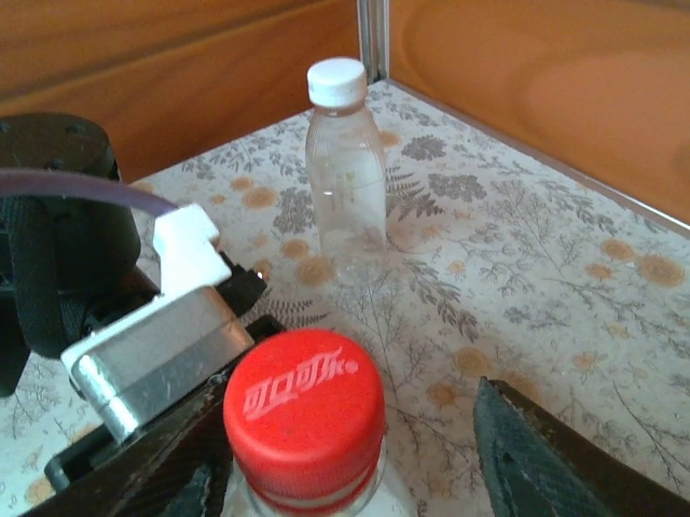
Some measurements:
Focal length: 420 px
Prompt: What width must the gripper clear to close on the white cap @ [336, 80]?
(a) 2.9 inches
(b) 1.5 inches
Response: b

Prompt: Which lies at a shorter distance from the camera: the white cap @ [336, 80] or the bottle @ [303, 404]?
(a) the bottle
(b) the white cap
Response: a

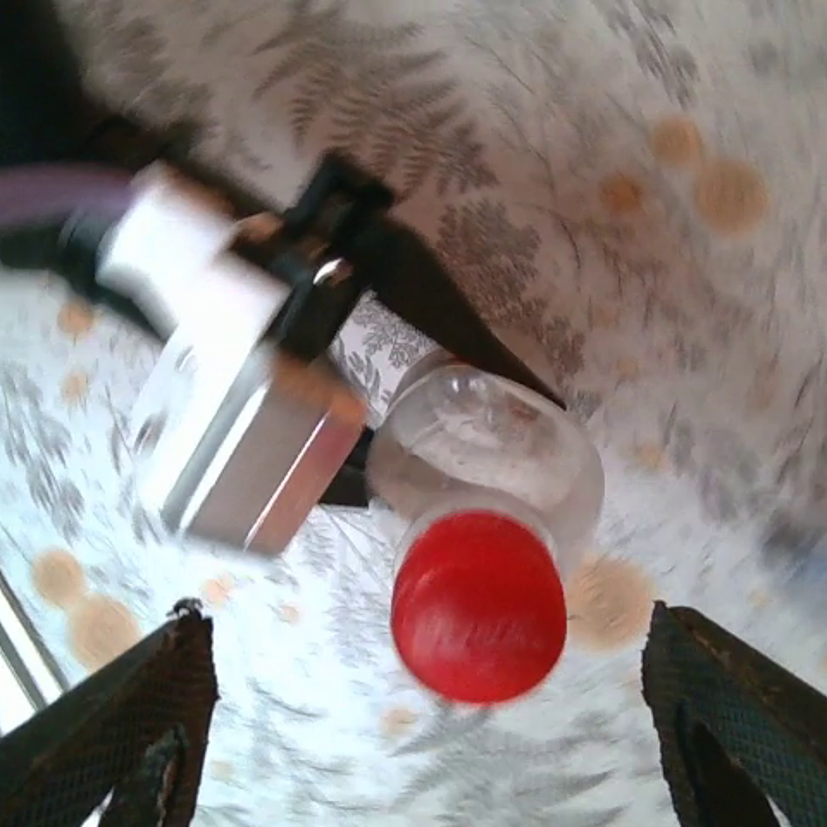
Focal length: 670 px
Prompt: What width must the gripper clear to close on the red cap @ [478, 598]?
(a) 1.8 inches
(b) 1.1 inches
Response: b

Prompt: Which lies at a shorter distance from the camera: the bottle @ [481, 472] or the red cap @ [478, 598]?
(a) the red cap
(b) the bottle
Response: a

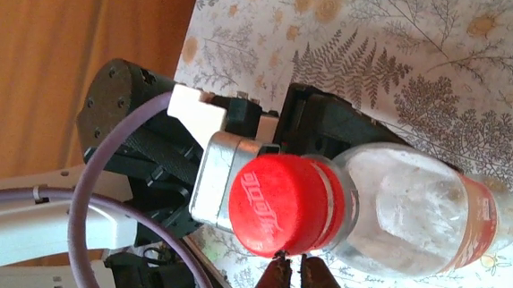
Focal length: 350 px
Prompt: Which lies at a shorter distance from the camera: the bottle @ [395, 213] or the red cap @ [285, 197]?
(a) the red cap
(b) the bottle
Response: a

